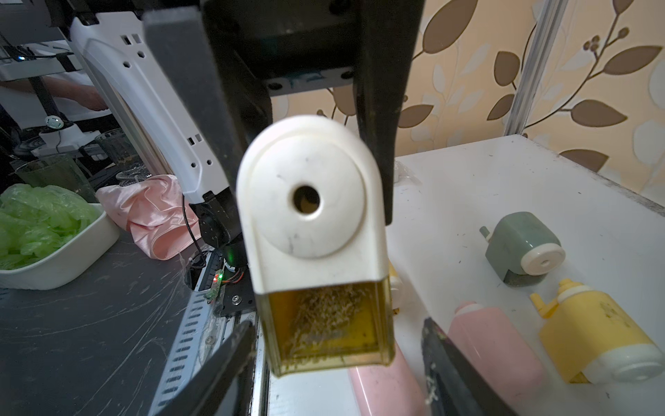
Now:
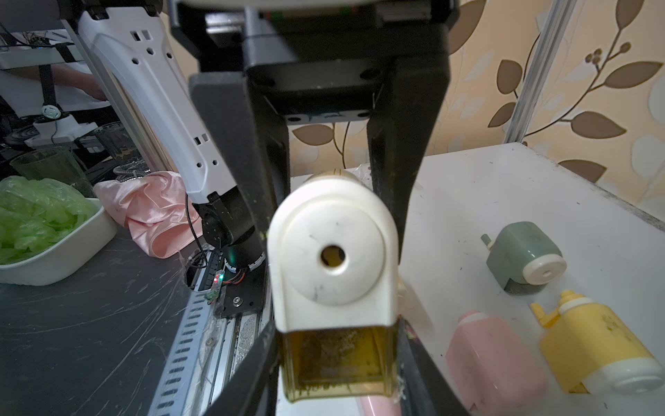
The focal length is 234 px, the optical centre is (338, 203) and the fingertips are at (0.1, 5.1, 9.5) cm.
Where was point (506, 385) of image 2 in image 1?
[503, 373]
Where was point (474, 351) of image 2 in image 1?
[470, 341]
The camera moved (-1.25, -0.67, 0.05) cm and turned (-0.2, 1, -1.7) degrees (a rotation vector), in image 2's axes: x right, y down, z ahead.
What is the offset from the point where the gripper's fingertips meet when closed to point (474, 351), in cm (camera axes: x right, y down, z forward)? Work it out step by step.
Same point in image 1: (470, 341)
Lens distortion: small, but non-square pixels can throw off triangulation
Depth ≈ 22.0 cm
Right of the camera ≈ 12.8 cm
Down from the camera ≈ 13.0 cm
Offset = (right, down, depth) − fingertips = (12.8, 13.0, 22.0) − (0.1, 5.1, 9.5) = (12.7, 7.9, 12.5) cm
Between the fingers? no
